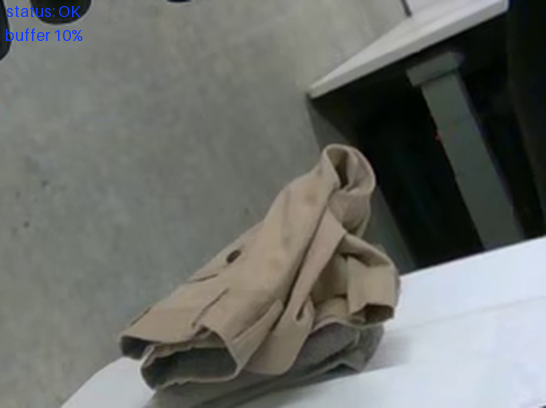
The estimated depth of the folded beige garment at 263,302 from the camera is 57.8 centimetres.
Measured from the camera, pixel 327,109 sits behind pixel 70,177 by 85.8 centimetres.
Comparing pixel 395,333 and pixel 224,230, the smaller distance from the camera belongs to pixel 395,333.
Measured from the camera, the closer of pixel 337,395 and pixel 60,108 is pixel 337,395.
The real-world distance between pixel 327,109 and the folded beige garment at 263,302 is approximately 136.4 centimetres.
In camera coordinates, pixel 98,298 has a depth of 101.4 centimetres.
